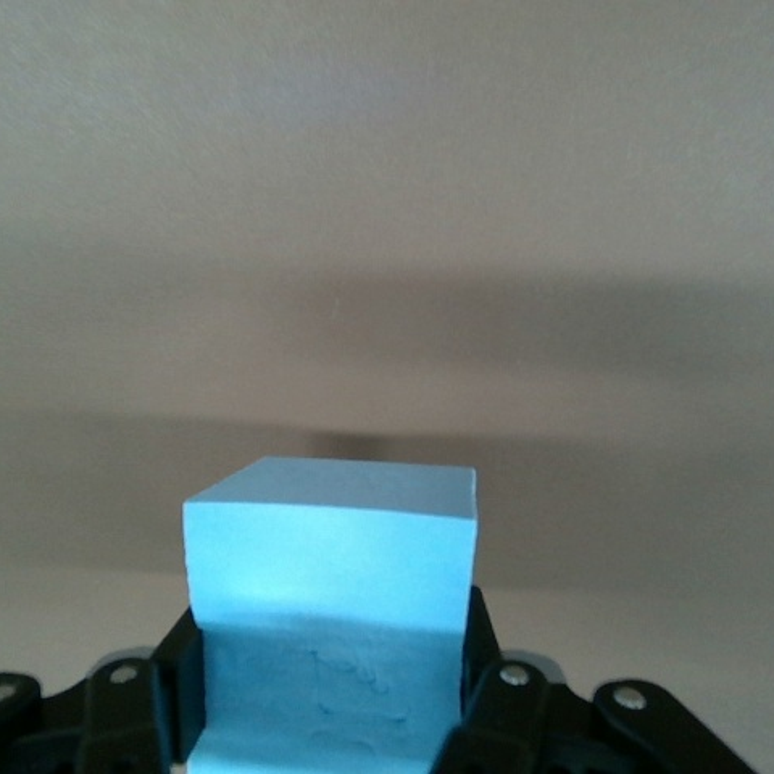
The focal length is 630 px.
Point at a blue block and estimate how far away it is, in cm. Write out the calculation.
Location: (329, 565)
Endpoints: (195, 615), (465, 615)
Size in pixels = 465 − 195 = 270 px
Actual size ≈ 5.8 cm
Distance from the camera = focal length × actual size / size in pixels = 630 × 5.8 / 270 = 13.5 cm
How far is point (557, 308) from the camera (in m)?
0.210
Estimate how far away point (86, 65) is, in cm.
18.8
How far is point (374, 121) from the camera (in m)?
0.193
